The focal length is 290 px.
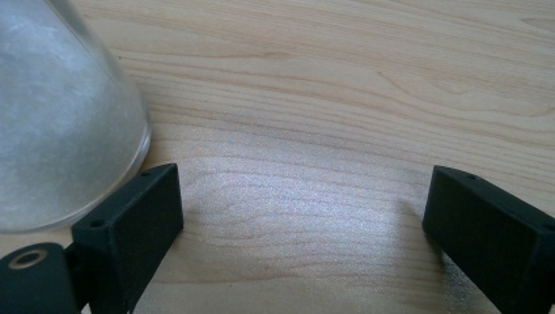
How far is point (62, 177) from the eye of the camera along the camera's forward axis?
0.104 metres

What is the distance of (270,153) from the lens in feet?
0.495

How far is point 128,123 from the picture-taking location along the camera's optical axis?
12.2 cm

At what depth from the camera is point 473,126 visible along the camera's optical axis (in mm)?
162

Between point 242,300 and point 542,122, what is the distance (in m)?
0.193

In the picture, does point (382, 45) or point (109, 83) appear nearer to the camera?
point (109, 83)

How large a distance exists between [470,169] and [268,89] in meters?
0.119

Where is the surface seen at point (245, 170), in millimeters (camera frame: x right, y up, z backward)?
(-16, -7, -146)

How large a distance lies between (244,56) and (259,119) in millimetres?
50

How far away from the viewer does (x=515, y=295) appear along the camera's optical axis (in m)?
0.069

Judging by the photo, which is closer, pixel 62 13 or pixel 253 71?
pixel 62 13

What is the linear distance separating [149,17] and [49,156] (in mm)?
142

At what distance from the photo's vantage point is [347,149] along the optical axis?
0.153 metres

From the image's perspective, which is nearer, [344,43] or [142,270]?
[142,270]

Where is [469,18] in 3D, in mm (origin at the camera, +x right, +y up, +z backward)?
(140, 101, -206)

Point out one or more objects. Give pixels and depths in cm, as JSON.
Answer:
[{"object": "cylinder", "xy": [58, 124], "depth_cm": 9.5}]

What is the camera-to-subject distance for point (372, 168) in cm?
14.8

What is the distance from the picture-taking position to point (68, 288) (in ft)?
0.169
